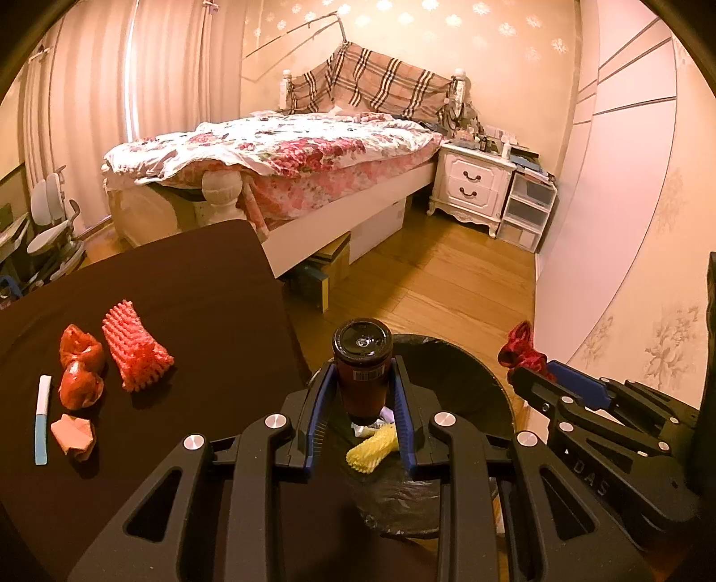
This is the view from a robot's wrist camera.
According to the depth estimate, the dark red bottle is 4.1 inches from the camera.
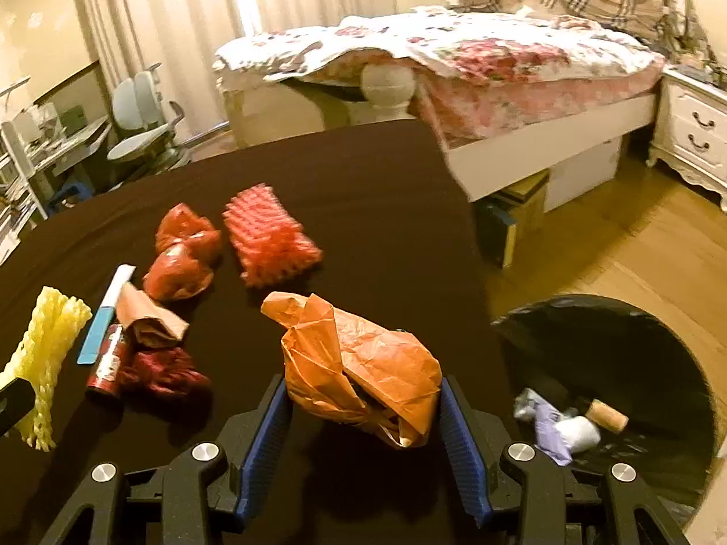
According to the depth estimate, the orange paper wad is 4.2 inches from the camera.
